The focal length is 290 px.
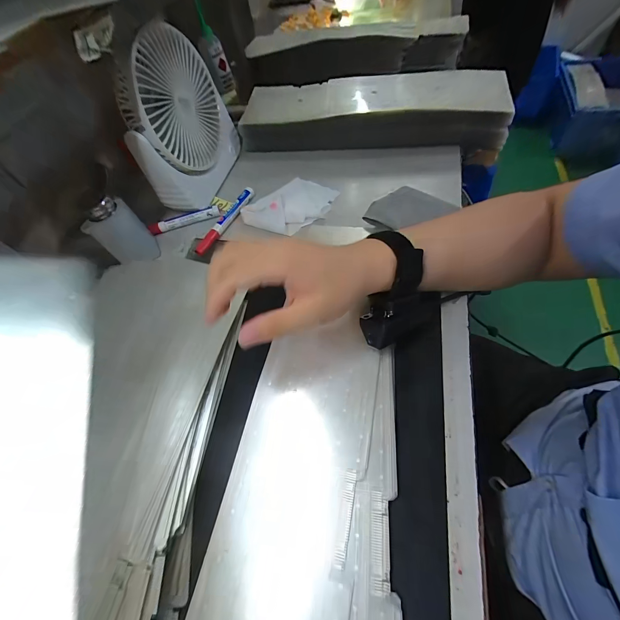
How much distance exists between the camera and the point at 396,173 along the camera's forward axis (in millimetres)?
447

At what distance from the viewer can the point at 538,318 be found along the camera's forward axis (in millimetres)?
734

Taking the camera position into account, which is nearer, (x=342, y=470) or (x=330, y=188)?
(x=342, y=470)

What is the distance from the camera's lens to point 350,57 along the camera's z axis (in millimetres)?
594

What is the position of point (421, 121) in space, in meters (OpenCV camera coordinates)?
(0.167, -0.282, 0.430)

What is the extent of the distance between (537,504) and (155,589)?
1.251ft

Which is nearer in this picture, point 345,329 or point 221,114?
point 345,329

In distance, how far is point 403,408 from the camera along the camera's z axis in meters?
0.275

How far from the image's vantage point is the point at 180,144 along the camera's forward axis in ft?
1.330

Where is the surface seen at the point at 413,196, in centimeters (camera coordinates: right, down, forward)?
(14.7, -16.1, 40.8)

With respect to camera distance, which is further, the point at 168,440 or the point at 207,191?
the point at 207,191

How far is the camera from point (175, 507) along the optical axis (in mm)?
243

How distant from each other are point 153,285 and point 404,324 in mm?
282

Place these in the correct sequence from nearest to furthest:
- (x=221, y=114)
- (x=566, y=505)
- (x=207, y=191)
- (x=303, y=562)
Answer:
(x=303, y=562)
(x=566, y=505)
(x=221, y=114)
(x=207, y=191)

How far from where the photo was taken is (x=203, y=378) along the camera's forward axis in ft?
0.969

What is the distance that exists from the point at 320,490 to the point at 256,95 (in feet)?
2.110

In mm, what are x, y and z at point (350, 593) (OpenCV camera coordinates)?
(29, 198, 201)

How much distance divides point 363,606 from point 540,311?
2.591ft

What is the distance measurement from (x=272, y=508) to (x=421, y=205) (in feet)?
1.285

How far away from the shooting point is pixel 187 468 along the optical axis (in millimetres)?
262

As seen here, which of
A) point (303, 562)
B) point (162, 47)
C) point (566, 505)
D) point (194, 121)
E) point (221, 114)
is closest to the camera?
point (303, 562)

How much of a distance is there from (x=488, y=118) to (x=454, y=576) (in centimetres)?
54.4

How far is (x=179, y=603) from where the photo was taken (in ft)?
0.741
